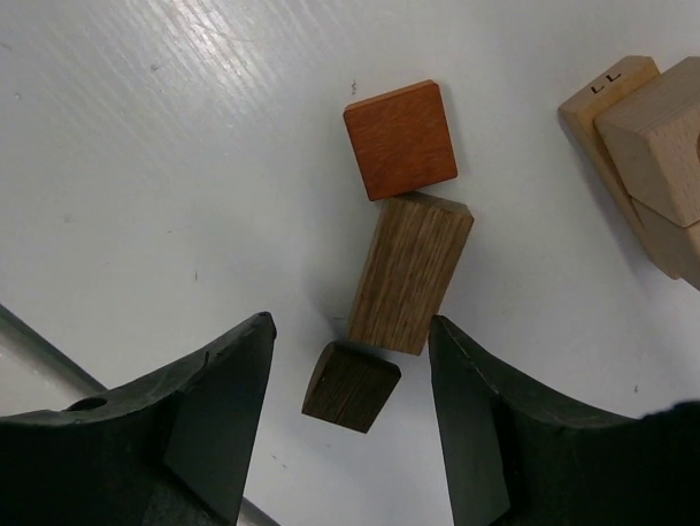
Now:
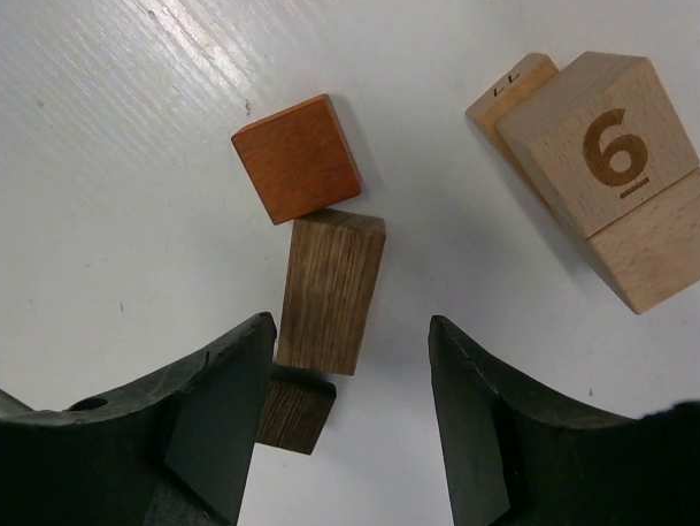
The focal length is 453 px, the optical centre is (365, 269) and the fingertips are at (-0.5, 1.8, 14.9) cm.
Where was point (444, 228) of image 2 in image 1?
[523, 218]
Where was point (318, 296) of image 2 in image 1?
[401, 274]
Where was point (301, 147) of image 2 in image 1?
[409, 128]
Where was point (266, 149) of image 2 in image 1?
[375, 126]
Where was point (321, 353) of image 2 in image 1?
[393, 332]
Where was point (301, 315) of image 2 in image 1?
[380, 292]
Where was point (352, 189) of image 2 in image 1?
[451, 171]
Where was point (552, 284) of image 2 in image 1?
[615, 279]
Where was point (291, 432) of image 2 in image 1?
[352, 409]
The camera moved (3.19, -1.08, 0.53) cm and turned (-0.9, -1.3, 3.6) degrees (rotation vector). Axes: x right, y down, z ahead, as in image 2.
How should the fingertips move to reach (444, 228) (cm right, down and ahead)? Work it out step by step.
Match in image 1: (523, 218)
Lens distortion: small
Without the rotation = (523, 218) rotated by (0.9, 1.3, -3.6) degrees = (531, 200)
Parallax in x = 531 - 444 = 87 px
Pixels from centre = 531 - 365 = 166 px
Depth = (focal length * move right - pixels from centre * move ahead) / parallax = (453 * 3.19 - 166 * 0.53) / 87 = (1445.07 - 87.98) / 87 = 1357.09 / 87 = 15.6 cm
Right of the camera = (x - centre x) * depth / focal length = (444 - 365) * 15.6 / 453 = 2.7 cm
Down from the camera = (y - centre y) * depth / focal length = (228 - 269) * 15.6 / 453 = -1.4 cm
From the fingertips = (right, down, depth) - fingertips = (2.7, -1.4, 15.6) - (-0.5, 1.8, 14.9) = (3.2, -3.2, 0.7) cm
Between the fingers? no
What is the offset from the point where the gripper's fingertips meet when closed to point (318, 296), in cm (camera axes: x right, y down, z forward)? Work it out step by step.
Match in image 1: (401, 274)
Lens distortion: small
Without the rotation = (401, 274) rotated by (0.9, 1.3, -3.6) degrees = (411, 264)
Parallax in x = 411 - 318 = 93 px
Pixels from centre = 411 - 365 = 46 px
Depth = (focal length * move right - pixels from centre * move ahead) / parallax = (453 * 3.19 - 46 * 0.53) / 93 = (1445.07 - 24.38) / 93 = 1420.69 / 93 = 15.3 cm
Right of the camera = (x - centre x) * depth / focal length = (318 - 365) * 15.3 / 453 = -1.6 cm
Down from the camera = (y - centre y) * depth / focal length = (296 - 269) * 15.3 / 453 = 0.9 cm
From the fingertips = (right, down, depth) - fingertips = (-1.6, 0.9, 15.3) - (-0.5, 1.8, 14.9) = (-1.1, -0.9, 0.4) cm
Between the fingers? maybe
